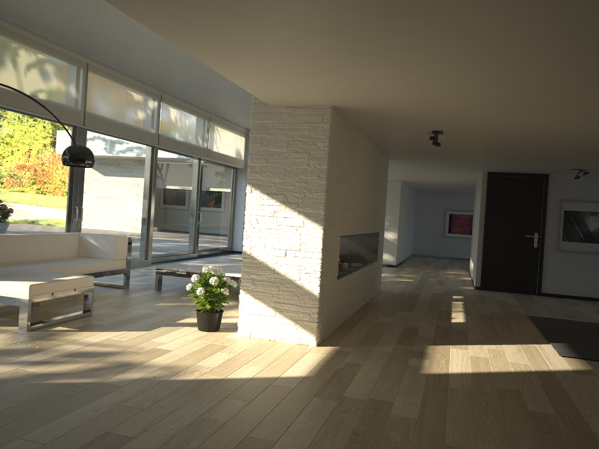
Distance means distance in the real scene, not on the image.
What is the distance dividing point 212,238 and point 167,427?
9454mm

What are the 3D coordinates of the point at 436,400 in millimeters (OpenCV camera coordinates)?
(816, 1094, 3100)

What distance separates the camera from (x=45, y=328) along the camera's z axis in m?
4.21

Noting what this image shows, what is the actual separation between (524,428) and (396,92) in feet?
7.35

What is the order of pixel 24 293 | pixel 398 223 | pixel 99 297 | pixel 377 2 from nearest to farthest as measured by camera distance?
pixel 377 2, pixel 24 293, pixel 99 297, pixel 398 223

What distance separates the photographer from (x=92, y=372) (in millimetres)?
3212

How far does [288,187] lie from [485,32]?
2.19 meters

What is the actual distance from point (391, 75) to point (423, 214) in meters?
13.1

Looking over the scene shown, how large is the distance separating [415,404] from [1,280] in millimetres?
3370

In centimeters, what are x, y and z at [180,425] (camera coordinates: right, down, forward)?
(-58, 101, 252)

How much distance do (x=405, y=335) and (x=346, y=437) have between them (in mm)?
2415

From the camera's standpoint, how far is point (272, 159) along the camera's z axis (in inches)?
170

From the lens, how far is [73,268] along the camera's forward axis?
5.53m

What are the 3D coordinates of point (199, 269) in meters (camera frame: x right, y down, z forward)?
(-1.23, 0.63, 6.40)

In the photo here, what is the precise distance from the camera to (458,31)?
7.87ft

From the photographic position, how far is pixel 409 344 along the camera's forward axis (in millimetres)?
4463

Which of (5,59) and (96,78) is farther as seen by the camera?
(96,78)

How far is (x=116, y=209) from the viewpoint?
8.14 m

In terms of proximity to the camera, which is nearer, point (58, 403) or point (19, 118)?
point (58, 403)

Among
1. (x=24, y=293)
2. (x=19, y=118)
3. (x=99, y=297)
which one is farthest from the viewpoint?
(x=19, y=118)

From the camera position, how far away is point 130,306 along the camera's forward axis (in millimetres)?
5341

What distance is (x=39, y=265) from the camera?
527cm
